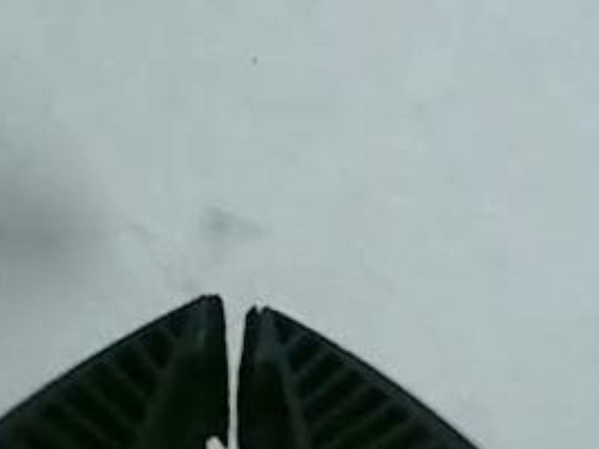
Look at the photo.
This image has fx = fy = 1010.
(1) Need to know how much deeper pixel <580, 311> is than pixel <407, 135>. A rough figure will do.
Solution: ~3 centimetres.
(2) I'm trying to figure out if pixel <526, 70> or pixel <539, 425> is closer to the camera. Which?
Solution: Pixel <526, 70>.
(3) closer one? pixel <106, 32> / pixel <398, 354>
Solution: Pixel <106, 32>.
(4) Straight-line distance, pixel <526, 70> to pixel <314, 25>? A rough figure will do.
Solution: ~4 centimetres.
